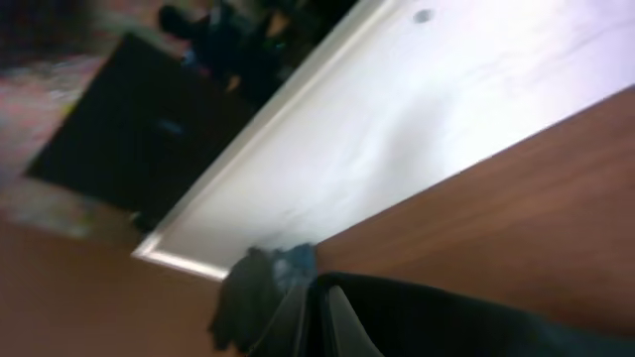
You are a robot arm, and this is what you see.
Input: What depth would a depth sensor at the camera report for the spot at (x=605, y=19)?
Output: ~41.8 centimetres
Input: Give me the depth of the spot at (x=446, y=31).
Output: ~43.7 centimetres
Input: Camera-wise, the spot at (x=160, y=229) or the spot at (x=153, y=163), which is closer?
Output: The spot at (x=160, y=229)
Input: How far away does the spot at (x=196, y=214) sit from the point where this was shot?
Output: ~86.1 centimetres
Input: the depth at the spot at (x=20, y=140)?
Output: ~211.8 centimetres
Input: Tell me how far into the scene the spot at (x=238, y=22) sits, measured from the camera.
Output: ~220.1 centimetres
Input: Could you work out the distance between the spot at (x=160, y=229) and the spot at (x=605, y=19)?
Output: ~107.5 centimetres
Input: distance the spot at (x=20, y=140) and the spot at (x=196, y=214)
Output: ~209.5 centimetres
